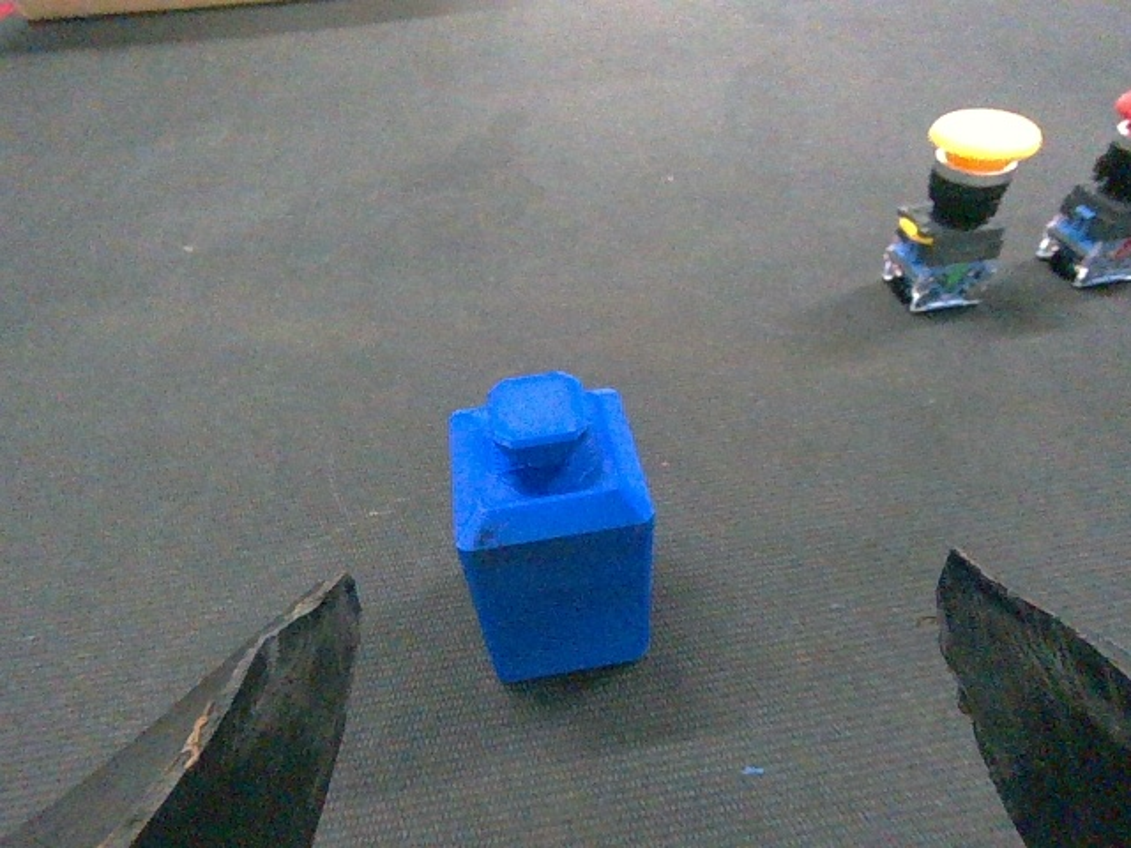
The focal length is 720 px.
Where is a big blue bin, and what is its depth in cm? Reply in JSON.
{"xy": [552, 504], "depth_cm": 15.9}
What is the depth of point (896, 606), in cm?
22.1
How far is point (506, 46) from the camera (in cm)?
64.9
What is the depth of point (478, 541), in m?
0.159
